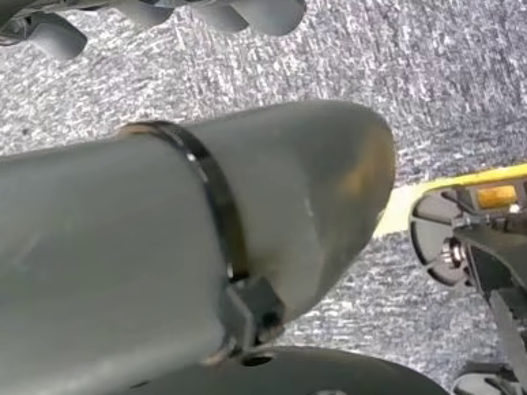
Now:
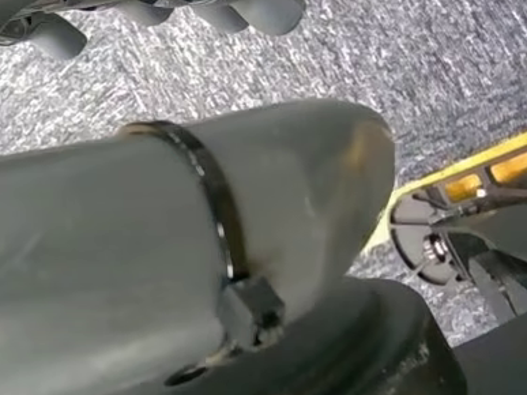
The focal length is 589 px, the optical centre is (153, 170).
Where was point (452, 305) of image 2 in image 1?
[454, 306]
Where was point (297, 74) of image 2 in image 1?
[350, 43]
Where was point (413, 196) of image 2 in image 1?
[441, 194]
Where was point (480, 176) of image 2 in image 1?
[516, 189]
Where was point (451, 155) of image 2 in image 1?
[491, 161]
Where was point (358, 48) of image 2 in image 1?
[421, 29]
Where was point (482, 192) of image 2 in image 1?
[516, 208]
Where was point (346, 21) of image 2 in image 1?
out of view
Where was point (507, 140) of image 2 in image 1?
out of view
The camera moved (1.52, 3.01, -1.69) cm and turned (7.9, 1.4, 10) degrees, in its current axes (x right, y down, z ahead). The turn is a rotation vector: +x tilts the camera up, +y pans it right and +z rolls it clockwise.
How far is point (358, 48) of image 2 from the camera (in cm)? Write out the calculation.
In image 1: (421, 29)
Lens distortion: small
With the camera's turn undone = (421, 29) rotated by (-7.9, -1.4, -10) degrees = (376, 72)
Shift in y = 72 - 48 = 24 px
Pixels from centre = 72 - 170 = -98 px
Depth = (focal length * move down - pixels from centre * move ahead) / shift = (589 * 3.01 - (-98) * (-1.69)) / 24 = (1772.89 - 165.62) / 24 = 1607.27 / 24 = 67.0 cm
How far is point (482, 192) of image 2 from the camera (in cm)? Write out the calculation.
In image 1: (516, 208)
Lens distortion: small
With the camera's turn undone = (516, 208) rotated by (-7.9, -1.4, -10) degrees = (508, 226)
Shift in y = 226 - 192 = 34 px
Pixels from centre = 226 - 170 = 56 px
Depth = (focal length * move down - pixels from centre * move ahead) / shift = (589 * 3.01 - 56 * (-1.69)) / 34 = (1772.89 - (-94.64)) / 34 = 1867.53 / 34 = 54.9 cm
